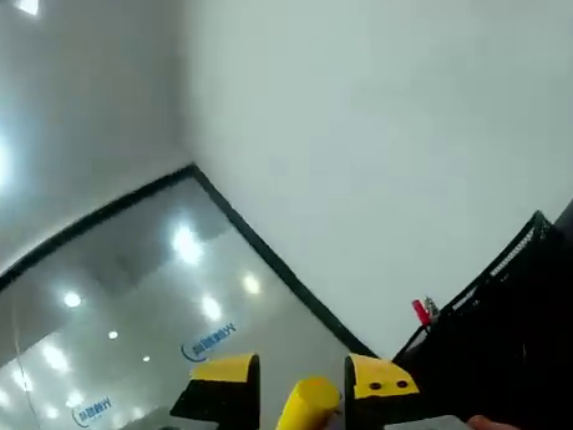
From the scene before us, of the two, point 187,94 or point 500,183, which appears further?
point 187,94

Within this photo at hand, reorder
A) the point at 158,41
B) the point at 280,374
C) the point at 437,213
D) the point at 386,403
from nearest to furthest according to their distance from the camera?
the point at 386,403 < the point at 437,213 < the point at 280,374 < the point at 158,41

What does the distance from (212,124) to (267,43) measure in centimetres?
60.5

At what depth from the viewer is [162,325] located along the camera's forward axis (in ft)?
3.14

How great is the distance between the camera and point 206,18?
0.84 m

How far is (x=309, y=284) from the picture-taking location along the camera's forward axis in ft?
3.51

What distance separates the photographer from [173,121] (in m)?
1.45

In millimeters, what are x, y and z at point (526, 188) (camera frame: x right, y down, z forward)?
(398, -54, 304)

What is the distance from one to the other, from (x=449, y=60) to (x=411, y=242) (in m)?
0.41

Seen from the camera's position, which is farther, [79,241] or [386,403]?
[79,241]

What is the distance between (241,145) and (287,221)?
1.194 ft

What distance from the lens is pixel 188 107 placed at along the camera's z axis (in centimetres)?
136.4

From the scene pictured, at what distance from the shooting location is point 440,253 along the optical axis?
1.669 feet

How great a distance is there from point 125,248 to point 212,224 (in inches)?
19.90

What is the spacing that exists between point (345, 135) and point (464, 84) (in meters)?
0.31

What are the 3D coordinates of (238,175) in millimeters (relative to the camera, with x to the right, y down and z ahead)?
(-218, -182, 1177)

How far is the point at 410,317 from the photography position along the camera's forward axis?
65.9 centimetres

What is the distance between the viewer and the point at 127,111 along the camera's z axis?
1200mm

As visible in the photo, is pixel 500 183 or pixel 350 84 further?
pixel 350 84

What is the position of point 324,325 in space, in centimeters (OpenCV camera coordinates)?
(15.4, 46.0, 102.0)

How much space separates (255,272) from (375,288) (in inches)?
23.79

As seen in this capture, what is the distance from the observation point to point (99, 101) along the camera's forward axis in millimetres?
1036

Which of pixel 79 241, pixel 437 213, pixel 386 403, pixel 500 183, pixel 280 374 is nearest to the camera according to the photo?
pixel 386 403
